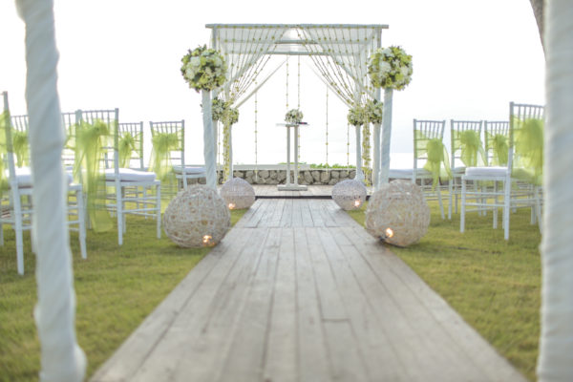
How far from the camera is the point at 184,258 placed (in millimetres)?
3363

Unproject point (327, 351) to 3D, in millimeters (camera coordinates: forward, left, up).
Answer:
(1675, -139, -552)

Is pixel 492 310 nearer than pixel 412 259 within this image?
Yes

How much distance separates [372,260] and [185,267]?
1.21 meters

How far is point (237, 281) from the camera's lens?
8.77ft

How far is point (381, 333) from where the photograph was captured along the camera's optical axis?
185cm

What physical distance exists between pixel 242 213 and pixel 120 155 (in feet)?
5.41

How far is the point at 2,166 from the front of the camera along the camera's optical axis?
3.16 metres

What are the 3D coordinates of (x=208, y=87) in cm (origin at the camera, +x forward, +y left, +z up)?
(437, 70, 93)

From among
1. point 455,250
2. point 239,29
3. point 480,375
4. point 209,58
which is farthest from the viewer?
point 239,29

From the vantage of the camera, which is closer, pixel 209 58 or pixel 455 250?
pixel 455 250

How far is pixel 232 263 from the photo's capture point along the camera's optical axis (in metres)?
3.16

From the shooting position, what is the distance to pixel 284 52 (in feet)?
31.6

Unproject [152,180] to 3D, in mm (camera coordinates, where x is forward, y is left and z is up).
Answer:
(4242, 1167, 87)

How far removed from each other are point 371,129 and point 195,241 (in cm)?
683

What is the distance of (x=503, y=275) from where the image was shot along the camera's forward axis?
9.37ft

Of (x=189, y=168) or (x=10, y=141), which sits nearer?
(x=10, y=141)

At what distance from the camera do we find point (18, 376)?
1.59 metres

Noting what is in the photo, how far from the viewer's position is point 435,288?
8.27 feet

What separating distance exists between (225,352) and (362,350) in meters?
0.47

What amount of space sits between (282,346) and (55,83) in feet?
3.66

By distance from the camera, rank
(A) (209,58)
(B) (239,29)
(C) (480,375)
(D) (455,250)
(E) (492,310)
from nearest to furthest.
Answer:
(C) (480,375), (E) (492,310), (D) (455,250), (A) (209,58), (B) (239,29)

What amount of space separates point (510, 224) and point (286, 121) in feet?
16.0
